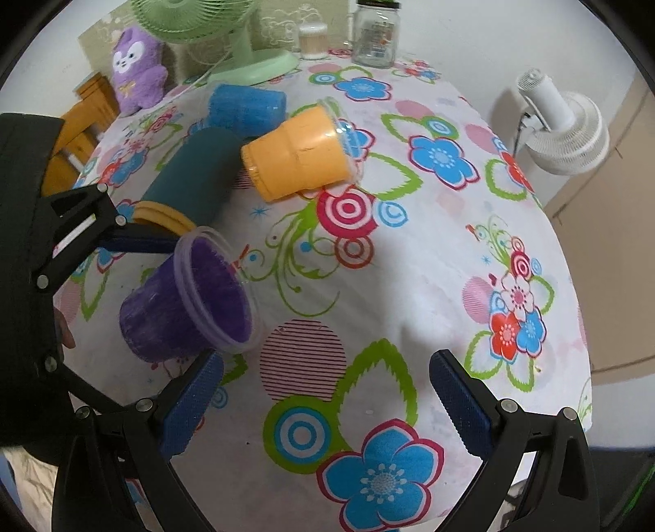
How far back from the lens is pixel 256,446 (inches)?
5.5 in.
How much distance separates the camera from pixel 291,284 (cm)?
That's 18.0 cm.
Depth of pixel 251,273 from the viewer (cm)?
Somewhere near 18.4 cm.
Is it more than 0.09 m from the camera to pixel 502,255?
Yes
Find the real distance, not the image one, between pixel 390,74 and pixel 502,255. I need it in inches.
roughly 13.9 in
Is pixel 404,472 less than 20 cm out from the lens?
Yes
